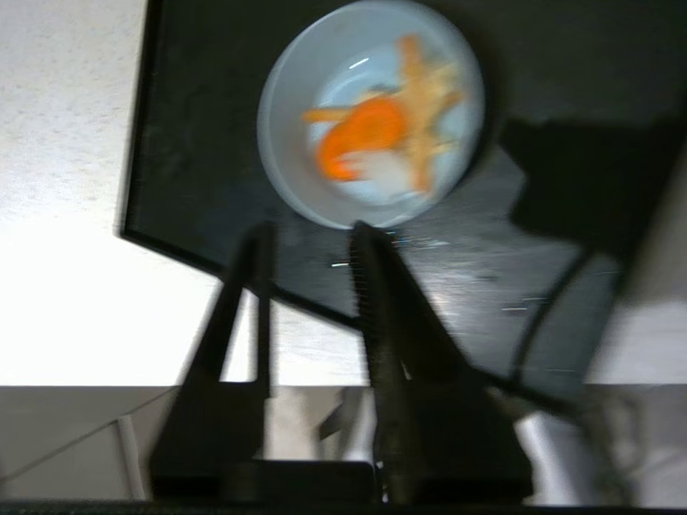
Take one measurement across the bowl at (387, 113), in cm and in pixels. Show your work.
True span ≈ 13.9 cm
Edge pixels: (258, 113), (484, 113)
Span in the image = 484 - 258 = 226 px
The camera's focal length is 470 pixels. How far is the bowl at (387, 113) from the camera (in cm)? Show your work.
Depth = focal length × true span / span in the image = 470 × 13.9 / 226 = 28.9 cm
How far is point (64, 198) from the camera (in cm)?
48.7
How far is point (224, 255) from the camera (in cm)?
39.0
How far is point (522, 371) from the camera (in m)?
0.29
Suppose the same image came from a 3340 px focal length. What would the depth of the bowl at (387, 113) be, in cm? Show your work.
Depth = focal length × true span / span in the image = 3340 × 13.9 / 226 = 205.4 cm
